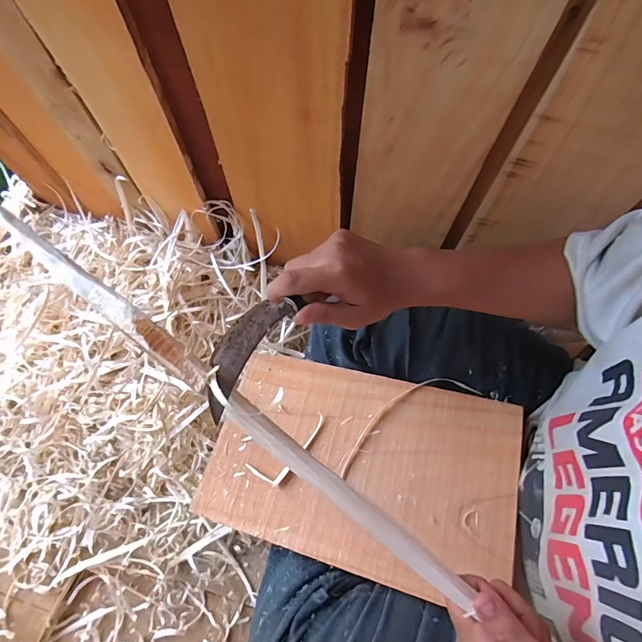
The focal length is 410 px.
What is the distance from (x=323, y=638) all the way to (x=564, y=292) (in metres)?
0.382

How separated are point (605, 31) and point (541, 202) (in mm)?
175

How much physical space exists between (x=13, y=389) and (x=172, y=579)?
0.373 meters

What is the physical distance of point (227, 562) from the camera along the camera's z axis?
0.575 metres

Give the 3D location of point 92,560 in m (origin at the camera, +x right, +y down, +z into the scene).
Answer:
(-0.313, 0.329, 0.556)

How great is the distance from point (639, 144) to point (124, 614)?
2.594ft

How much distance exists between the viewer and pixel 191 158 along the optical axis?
563 millimetres

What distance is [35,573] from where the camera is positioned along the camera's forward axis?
0.562m

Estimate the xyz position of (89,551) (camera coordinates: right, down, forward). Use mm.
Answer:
(-324, 324, 569)

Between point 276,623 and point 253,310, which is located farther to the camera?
point 276,623

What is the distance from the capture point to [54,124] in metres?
0.558

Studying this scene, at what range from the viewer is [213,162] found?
0.566m

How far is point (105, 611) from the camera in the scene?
0.549m

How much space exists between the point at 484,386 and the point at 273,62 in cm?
40.6

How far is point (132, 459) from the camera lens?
2.021ft

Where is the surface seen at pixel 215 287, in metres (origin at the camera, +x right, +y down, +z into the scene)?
(-0.177, -0.056, 0.680)

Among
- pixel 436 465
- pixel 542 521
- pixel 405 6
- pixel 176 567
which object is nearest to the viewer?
pixel 405 6

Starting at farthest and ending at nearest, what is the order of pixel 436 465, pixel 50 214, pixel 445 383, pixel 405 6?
pixel 50 214
pixel 445 383
pixel 436 465
pixel 405 6

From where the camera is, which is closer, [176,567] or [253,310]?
[253,310]

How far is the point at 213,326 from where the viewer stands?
2.189ft

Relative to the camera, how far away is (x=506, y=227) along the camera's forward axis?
48.4 centimetres

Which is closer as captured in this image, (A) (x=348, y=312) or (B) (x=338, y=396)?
(A) (x=348, y=312)

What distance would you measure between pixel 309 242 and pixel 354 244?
28.7cm
